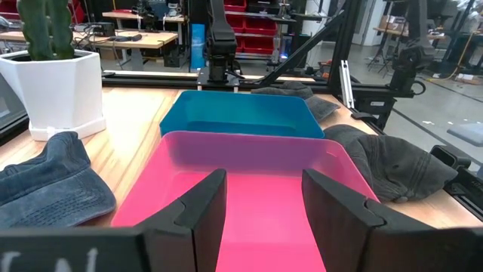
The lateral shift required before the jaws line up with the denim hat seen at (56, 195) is 0.220 m to the left.
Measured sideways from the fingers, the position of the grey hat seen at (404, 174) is 0.236 m to the right.
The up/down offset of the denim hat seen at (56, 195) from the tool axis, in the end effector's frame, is 0.097 m down.
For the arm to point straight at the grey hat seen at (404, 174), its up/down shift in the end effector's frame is 0.123 m down.
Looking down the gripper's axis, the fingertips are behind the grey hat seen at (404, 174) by 0.235 m.
